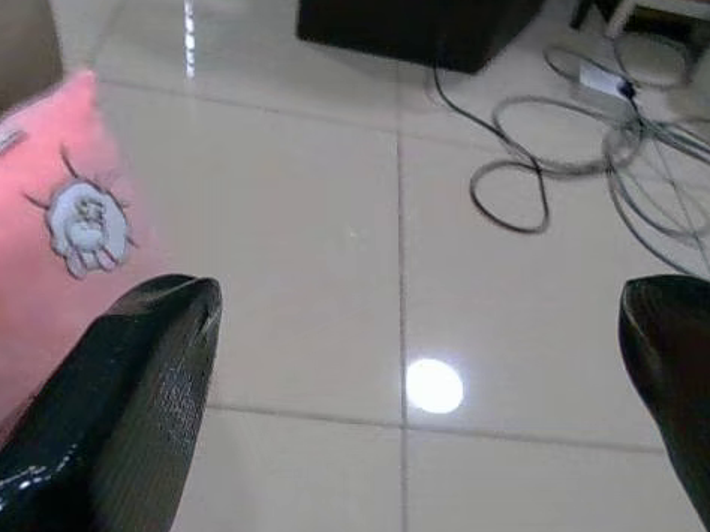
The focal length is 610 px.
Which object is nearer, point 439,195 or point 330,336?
point 330,336

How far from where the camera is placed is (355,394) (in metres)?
0.762

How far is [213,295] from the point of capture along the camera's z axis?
0.101m

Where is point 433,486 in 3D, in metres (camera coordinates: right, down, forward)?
(0.090, 0.253, 0.710)

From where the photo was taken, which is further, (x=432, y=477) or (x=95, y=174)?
(x=432, y=477)

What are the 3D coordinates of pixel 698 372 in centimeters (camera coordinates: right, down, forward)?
(4.5, 1.4, 8.0)

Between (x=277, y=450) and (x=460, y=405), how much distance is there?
0.770ft

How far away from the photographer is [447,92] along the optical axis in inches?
45.04

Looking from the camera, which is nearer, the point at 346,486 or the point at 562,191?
the point at 346,486

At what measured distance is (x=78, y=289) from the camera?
46.7cm

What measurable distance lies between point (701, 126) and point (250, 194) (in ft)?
3.081

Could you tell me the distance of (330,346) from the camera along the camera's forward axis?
79.4cm

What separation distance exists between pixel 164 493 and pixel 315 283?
2.515 ft

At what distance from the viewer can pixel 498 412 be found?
2.552 ft

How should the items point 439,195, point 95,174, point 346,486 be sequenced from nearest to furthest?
point 95,174 < point 346,486 < point 439,195

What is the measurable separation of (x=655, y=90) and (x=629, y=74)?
6.5cm

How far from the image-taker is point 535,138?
43.51 inches

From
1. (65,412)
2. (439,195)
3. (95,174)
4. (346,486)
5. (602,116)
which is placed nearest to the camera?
(65,412)

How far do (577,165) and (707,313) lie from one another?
1.075 metres

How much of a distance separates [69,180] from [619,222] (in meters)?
0.858

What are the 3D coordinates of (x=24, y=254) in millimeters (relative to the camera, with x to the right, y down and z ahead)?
(-225, -8, 424)

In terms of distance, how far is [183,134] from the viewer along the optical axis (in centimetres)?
95.3

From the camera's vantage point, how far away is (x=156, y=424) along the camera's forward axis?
0.073 metres
